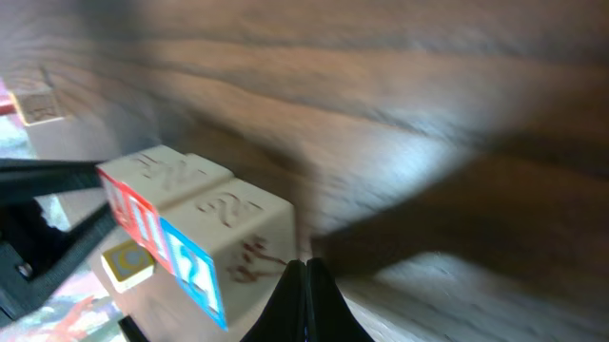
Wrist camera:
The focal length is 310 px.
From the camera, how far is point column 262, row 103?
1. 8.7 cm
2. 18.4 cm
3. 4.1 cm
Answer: 1
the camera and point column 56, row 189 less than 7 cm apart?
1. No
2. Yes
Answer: 1
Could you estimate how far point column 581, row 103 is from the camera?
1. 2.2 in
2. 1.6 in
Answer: 2
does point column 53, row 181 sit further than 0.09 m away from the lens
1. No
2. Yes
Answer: 2
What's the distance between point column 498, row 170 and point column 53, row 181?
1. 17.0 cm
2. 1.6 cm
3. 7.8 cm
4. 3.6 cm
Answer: 1
